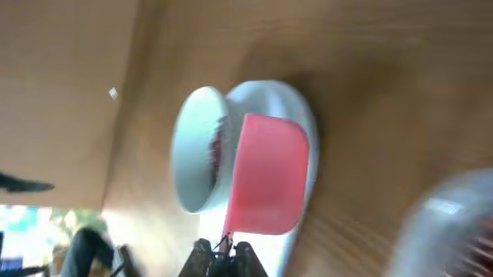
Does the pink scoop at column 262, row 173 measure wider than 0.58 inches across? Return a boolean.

true

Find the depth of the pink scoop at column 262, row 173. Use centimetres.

Its depth is about 11.7 centimetres.

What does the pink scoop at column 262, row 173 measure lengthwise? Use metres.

Best guess, 0.042 metres.

